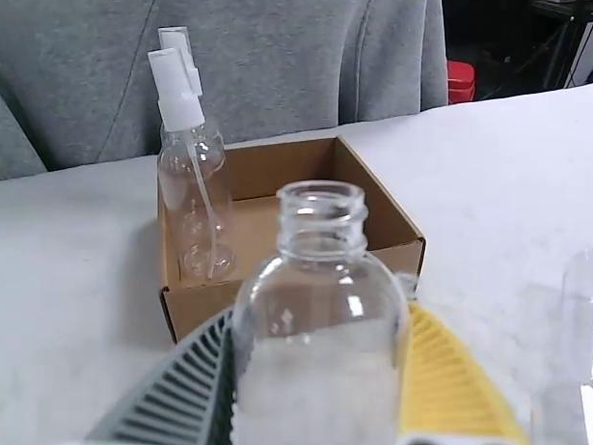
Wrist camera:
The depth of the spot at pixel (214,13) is 39.8 cm.
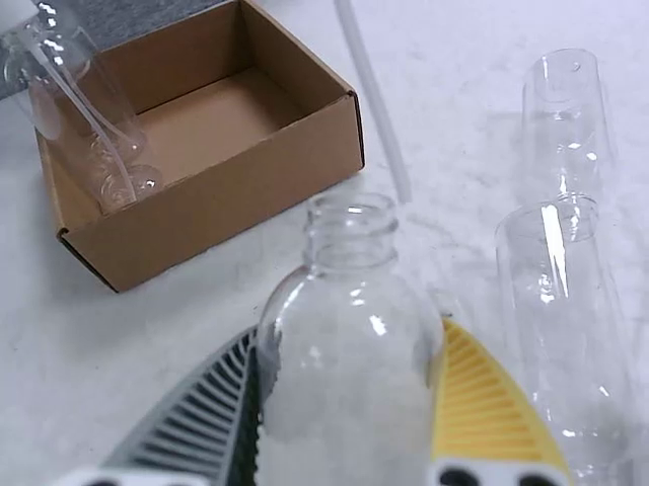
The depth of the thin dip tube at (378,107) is 30.9 cm.
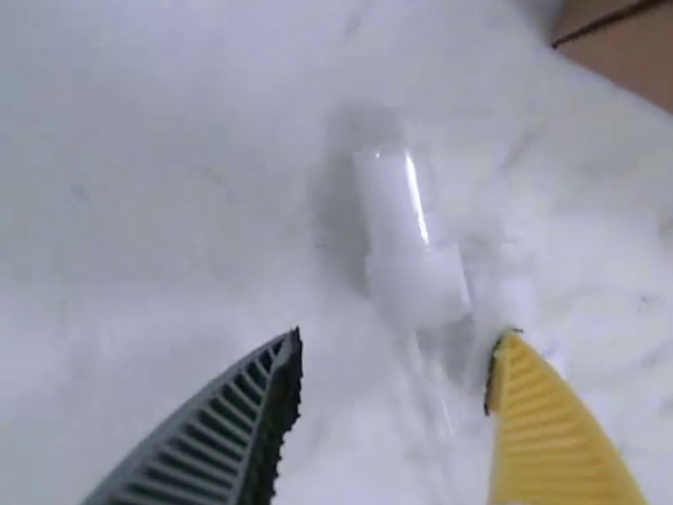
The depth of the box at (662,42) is 12.1 cm.
